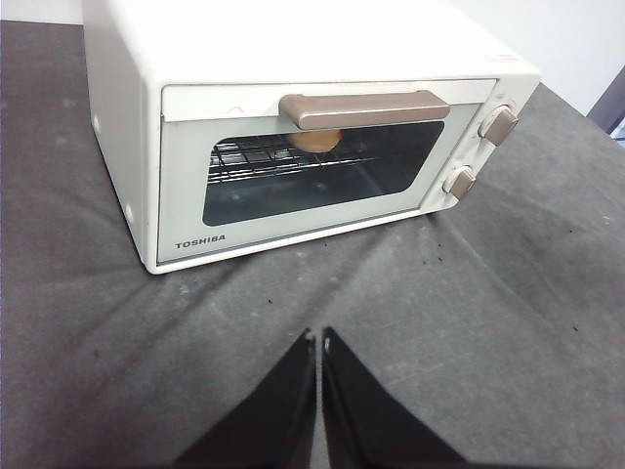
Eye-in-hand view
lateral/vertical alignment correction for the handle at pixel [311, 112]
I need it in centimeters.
left 0.5 / up 4.6
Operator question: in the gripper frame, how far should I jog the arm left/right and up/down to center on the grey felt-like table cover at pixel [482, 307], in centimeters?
right 17.5 / down 16.8
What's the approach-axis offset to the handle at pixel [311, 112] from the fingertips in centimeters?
17.0
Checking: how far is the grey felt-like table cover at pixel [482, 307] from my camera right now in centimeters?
47.7
